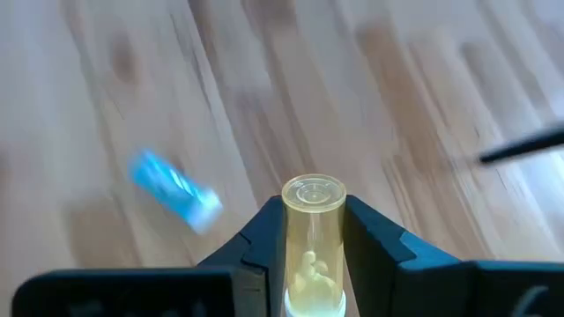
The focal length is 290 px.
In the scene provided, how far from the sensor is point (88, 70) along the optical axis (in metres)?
0.22

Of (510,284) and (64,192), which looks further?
(64,192)

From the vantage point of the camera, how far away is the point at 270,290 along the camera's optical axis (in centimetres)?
6.6

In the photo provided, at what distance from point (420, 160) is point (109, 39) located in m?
0.28

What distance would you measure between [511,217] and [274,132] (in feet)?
0.69

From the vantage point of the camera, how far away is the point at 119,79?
225mm

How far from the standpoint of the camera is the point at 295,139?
0.755 feet

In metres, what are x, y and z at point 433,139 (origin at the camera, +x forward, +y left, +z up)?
(0.243, -0.124, 0.017)

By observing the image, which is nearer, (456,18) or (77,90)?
(77,90)

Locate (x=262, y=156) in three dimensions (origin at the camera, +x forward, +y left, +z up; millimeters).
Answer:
(224, 20, 2)

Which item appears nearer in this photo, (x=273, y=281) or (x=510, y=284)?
(x=510, y=284)

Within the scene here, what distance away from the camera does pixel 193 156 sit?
21.8 centimetres

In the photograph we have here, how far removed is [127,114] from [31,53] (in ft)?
0.30

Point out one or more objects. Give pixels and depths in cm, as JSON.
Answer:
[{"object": "yellow bottle", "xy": [314, 242], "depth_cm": 9.3}]

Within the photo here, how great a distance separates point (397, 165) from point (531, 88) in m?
0.16

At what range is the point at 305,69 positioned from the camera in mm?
244

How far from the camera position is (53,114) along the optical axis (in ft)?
0.70

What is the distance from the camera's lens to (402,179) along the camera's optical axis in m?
0.23
